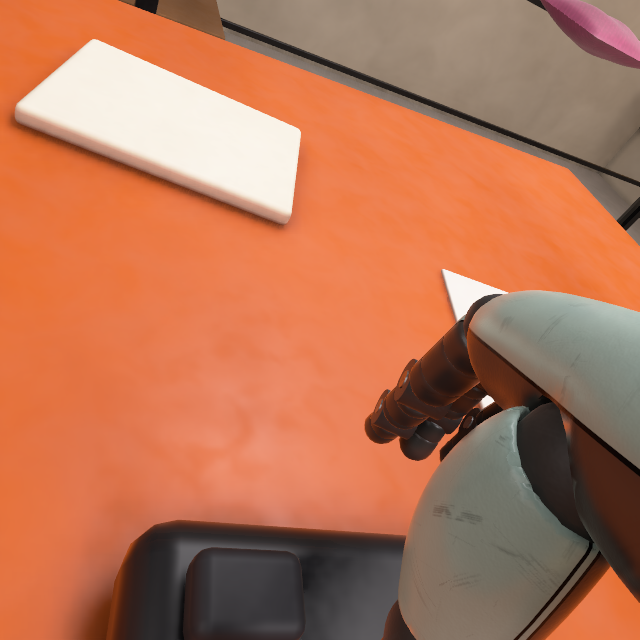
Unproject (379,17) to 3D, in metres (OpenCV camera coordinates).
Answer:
(0.378, -1.924, 3.372)

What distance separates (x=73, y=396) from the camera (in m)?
0.269

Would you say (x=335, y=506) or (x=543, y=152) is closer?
(x=335, y=506)

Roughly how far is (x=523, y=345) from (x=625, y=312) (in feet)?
0.059

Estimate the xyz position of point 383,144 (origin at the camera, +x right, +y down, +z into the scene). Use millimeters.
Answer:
(82, -226, 682)

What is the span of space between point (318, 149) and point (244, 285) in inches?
10.65

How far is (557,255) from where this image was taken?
672mm

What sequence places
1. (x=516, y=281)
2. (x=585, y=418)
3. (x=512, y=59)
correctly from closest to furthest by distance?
1. (x=585, y=418)
2. (x=516, y=281)
3. (x=512, y=59)

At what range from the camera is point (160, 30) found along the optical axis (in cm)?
63.2

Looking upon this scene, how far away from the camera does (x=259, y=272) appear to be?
39.9cm

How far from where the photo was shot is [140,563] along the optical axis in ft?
0.619

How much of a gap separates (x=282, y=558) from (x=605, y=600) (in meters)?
0.246

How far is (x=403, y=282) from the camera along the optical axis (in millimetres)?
475

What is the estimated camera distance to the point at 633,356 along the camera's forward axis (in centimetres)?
7.6

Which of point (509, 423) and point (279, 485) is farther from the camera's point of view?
point (279, 485)

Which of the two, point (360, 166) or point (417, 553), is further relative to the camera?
point (360, 166)

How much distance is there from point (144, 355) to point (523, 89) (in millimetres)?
4373

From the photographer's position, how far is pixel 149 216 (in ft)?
1.279

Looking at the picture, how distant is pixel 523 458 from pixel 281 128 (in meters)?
0.514

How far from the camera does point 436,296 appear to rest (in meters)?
0.482

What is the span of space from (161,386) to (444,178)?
0.517 metres

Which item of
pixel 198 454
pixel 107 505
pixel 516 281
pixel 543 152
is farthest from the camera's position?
pixel 543 152

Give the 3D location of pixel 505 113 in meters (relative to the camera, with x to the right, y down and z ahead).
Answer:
(1.432, -1.594, 4.092)
